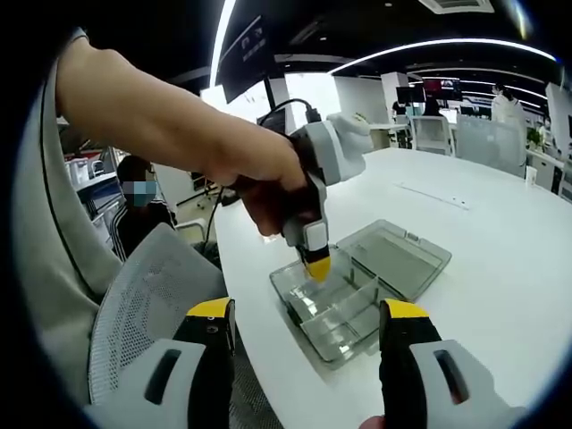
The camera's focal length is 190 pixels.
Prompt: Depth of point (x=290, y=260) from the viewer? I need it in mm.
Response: 361 mm

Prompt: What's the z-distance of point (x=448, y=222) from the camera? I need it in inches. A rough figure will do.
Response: 13 in

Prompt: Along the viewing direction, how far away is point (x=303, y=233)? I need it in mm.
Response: 169 mm

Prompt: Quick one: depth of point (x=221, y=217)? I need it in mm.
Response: 636 mm

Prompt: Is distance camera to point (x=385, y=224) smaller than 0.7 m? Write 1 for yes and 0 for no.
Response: 1

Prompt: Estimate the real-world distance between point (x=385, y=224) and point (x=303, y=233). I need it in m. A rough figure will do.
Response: 0.23 m

